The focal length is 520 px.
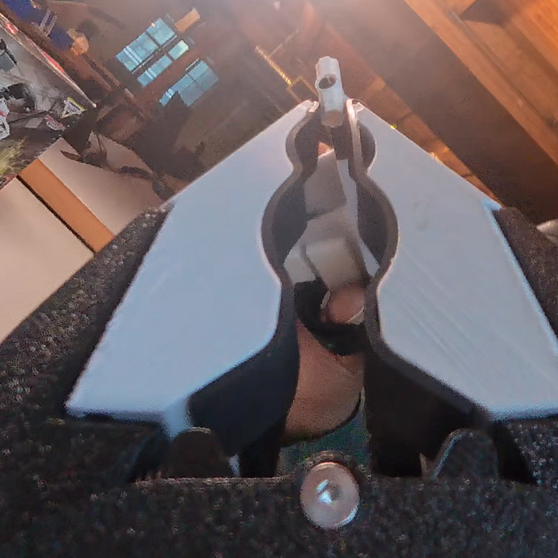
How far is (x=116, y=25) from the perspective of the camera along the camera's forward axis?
449.3 centimetres

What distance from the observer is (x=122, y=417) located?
0.234 feet

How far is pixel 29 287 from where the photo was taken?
0.508 meters

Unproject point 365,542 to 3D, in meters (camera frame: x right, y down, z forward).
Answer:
(0.009, 0.024, 0.055)

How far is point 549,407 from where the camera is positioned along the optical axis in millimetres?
66

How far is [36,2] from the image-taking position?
295.6cm

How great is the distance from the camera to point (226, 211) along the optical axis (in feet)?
0.321

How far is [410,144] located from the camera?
0.108 meters

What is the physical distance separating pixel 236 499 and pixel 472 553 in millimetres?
23

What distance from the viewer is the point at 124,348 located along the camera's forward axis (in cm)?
7.8

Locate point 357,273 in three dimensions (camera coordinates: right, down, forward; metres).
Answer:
(0.030, -0.004, 0.198)

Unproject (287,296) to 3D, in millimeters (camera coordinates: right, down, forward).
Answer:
(2, 2, 82)

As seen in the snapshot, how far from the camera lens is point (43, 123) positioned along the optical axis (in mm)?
542
